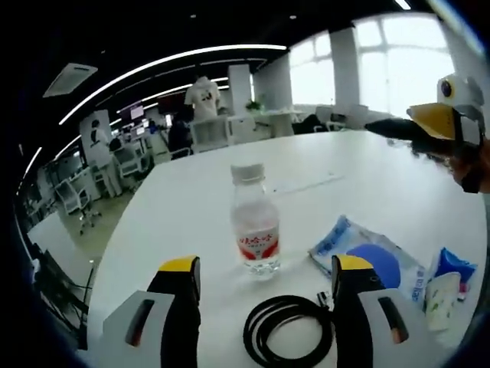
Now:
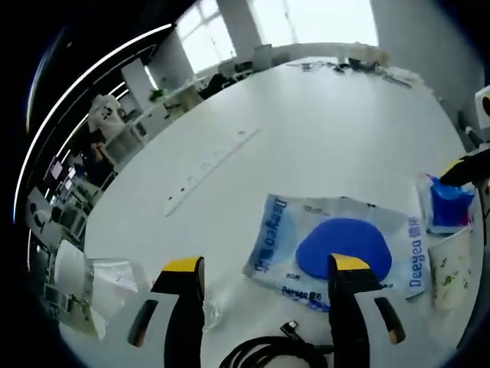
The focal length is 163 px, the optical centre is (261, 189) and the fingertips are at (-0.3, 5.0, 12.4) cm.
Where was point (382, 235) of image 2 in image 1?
[399, 267]
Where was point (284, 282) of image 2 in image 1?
[330, 268]
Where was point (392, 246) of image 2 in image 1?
[403, 276]
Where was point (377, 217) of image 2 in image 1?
[399, 255]
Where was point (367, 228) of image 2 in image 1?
[391, 258]
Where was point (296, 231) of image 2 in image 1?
[349, 242]
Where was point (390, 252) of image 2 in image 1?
[400, 279]
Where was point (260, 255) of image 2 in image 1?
[325, 246]
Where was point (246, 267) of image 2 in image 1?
[312, 250]
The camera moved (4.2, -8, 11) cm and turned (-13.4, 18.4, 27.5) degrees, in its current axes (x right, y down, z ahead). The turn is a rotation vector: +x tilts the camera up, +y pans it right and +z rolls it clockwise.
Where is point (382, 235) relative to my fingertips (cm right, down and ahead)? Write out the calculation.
In image 1: (399, 267)
Lens distortion: too large to triangulate
Depth by eye: about 14.5 cm
Right of the camera: about 14.0 cm
Down from the camera: about 5.4 cm
From the fingertips = (right, down, depth) - fingertips = (14.0, 5.4, 14.5) - (-0.3, 5.0, 12.4) = (14.3, 0.4, 2.1) cm
Between the fingers? no
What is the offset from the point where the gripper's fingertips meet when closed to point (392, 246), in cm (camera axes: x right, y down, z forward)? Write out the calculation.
In image 1: (403, 276)
Lens distortion: too large to triangulate
Depth by eye: about 14.1 cm
Right of the camera: about 15.9 cm
Down from the camera: about 6.9 cm
From the fingertips = (right, down, depth) - fingertips = (15.9, 6.9, 14.1) - (-0.3, 5.0, 12.4) = (16.2, 1.9, 1.7) cm
Between the fingers? no
